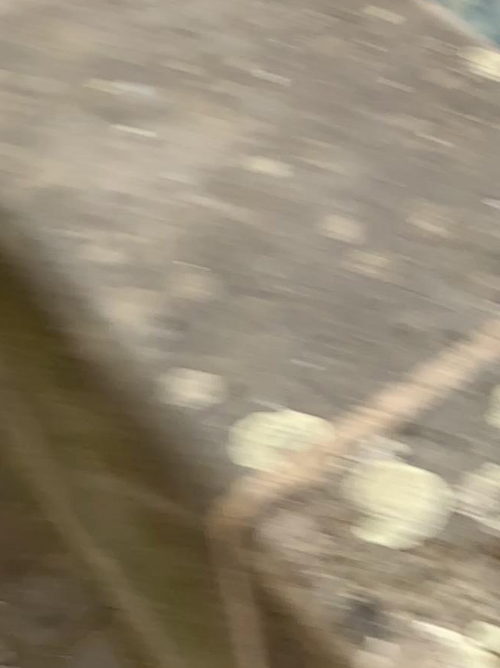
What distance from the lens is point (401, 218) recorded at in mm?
884

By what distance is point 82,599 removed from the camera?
4.88 feet

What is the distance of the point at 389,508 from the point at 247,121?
38 centimetres

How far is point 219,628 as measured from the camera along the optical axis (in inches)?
35.9

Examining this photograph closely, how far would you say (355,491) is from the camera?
737 millimetres

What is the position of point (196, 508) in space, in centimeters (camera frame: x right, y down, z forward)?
(-3, 11, 77)

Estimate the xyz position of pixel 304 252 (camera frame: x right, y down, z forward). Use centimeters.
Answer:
(4, -6, 87)

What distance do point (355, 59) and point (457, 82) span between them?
0.30 ft

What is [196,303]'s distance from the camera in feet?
2.78

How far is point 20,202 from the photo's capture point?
3.07 ft

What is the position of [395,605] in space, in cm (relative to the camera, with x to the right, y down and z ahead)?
(8, 15, 68)

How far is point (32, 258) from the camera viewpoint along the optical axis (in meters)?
0.91

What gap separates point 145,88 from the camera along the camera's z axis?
40.0 inches

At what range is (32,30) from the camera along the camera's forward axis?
3.56ft
